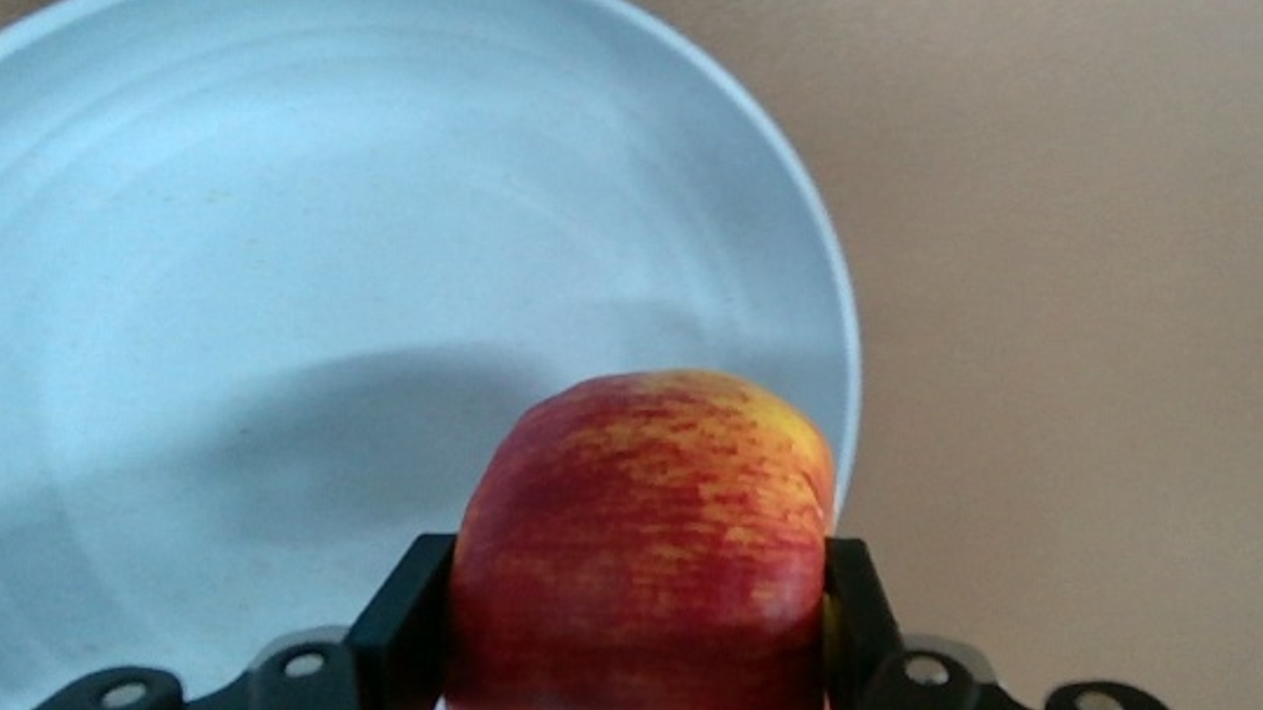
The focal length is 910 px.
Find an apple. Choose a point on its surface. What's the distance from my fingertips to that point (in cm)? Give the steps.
Where the fingertips would meet: pixel (639, 613), depth ≈ 16.4 cm
Apple: pixel (643, 589), depth ≈ 12.3 cm
Forward = object depth − fingertip depth = 12.3 − 16.4 = -4.1 cm
Right of the fingertips ≈ 0.3 cm
Down from the fingertips ≈ -1.9 cm
Straight-line distance = √(forward² + right² + down²) = √((-4.1)² + 0.3² + (-1.9)²) = 4.5 cm
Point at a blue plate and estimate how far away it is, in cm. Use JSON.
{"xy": [221, 237], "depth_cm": 16.4}
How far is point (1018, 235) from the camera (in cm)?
26.1
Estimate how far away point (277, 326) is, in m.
0.17
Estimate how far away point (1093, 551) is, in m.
0.32
